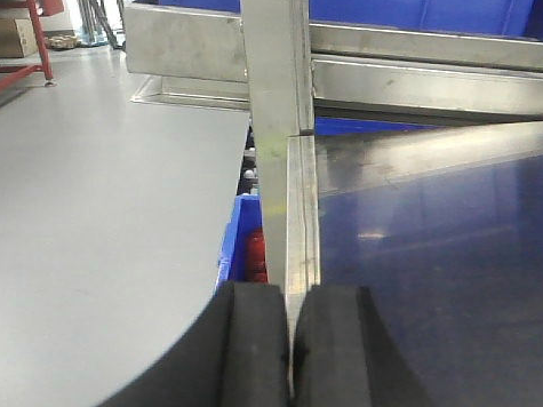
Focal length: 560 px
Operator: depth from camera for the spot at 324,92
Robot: Maybe 22.7 inches.
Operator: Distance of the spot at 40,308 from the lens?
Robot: 59.6 inches or so.
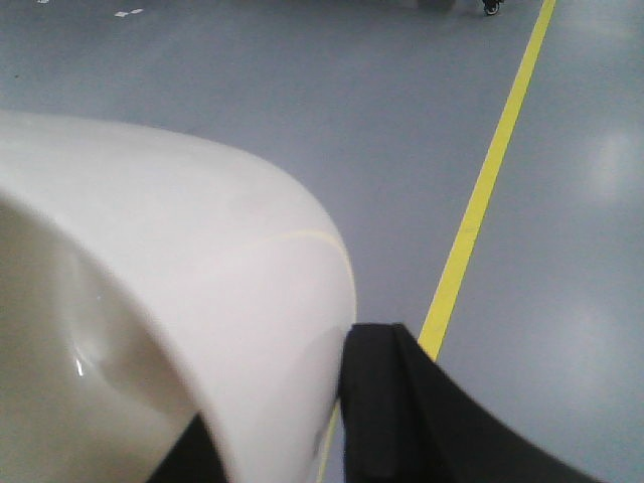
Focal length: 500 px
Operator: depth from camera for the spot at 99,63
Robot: Maybe 88.6 inches.
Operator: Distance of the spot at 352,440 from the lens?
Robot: 3.4 inches or so.
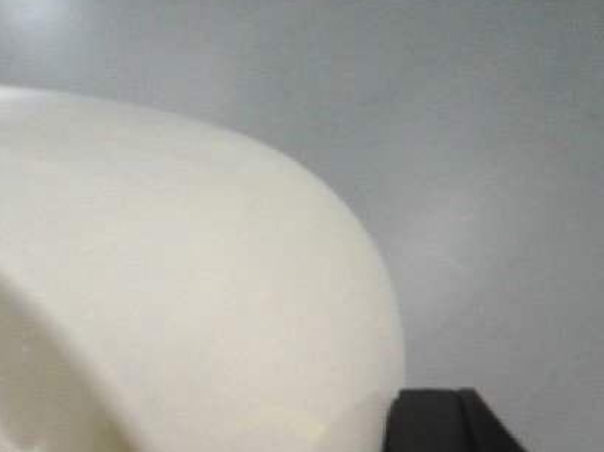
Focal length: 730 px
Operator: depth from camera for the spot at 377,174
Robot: Maybe 64.5 inches.
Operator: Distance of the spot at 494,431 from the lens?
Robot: 4.1 inches or so.
